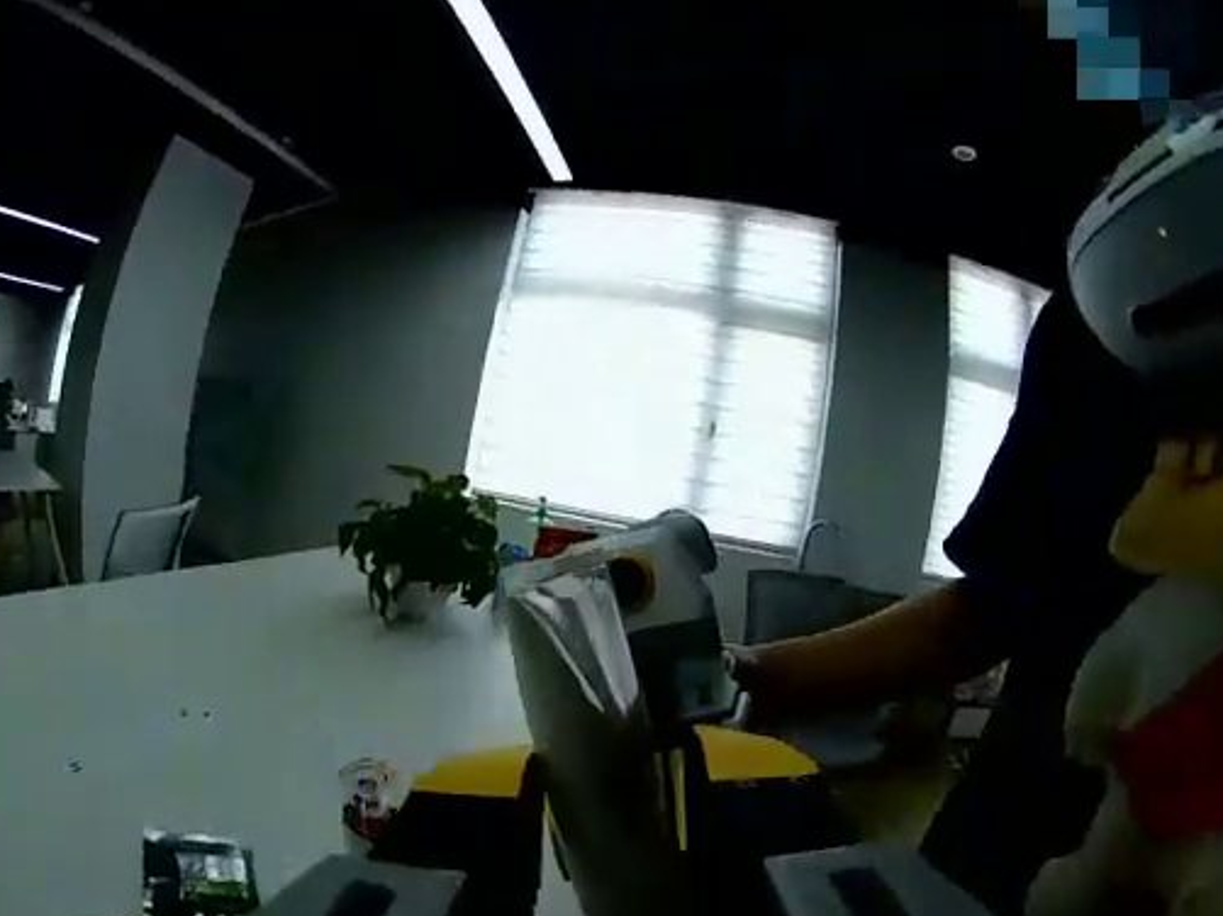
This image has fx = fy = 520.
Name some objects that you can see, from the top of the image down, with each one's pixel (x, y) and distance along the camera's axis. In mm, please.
- green potted plant: [437, 544], 1028 mm
- gray chair: [780, 605], 1708 mm

